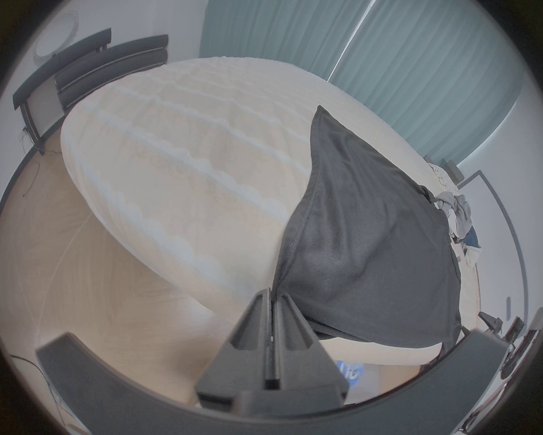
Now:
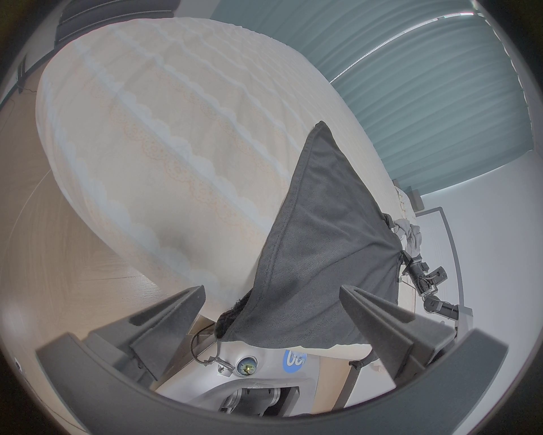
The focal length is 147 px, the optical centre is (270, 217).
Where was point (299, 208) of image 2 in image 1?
[311, 188]
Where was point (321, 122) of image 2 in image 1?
[319, 107]
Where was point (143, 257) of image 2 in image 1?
[151, 247]
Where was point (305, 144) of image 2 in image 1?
[306, 132]
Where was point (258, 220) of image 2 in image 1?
[262, 203]
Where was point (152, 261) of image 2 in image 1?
[158, 251]
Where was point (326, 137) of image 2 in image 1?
[328, 121]
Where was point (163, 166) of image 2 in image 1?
[167, 171]
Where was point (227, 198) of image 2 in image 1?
[226, 187]
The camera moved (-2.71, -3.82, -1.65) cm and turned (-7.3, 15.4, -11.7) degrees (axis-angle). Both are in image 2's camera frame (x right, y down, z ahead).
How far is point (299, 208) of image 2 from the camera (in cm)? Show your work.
Match in image 1: (311, 188)
Lens distortion: small
Corrected for the turn = (311, 188) rotated by (7.3, -15.4, 11.7) degrees = (278, 175)
Disparity in y = 175 - 208 = -33 px
Pixels from centre = 175 - 217 = -42 px
Depth = (focal length * move down - pixels from centre * move ahead) / disparity = (147 * (-3.82) - (-42) * (-1.65)) / (-33) = (-561.54 - 69.3) / (-33) = -630.84 / (-33) = 19.1 cm
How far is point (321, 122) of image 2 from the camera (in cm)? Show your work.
Match in image 1: (319, 107)
Lens distortion: too large to triangulate
Depth: about 28.0 cm
